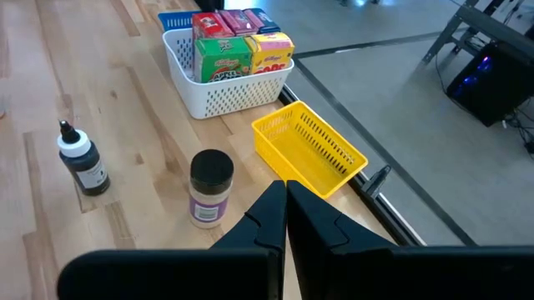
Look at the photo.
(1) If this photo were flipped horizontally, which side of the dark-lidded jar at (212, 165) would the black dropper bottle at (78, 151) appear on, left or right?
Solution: right
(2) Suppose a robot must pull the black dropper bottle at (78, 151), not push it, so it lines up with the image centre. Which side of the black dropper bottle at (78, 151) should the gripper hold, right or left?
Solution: right
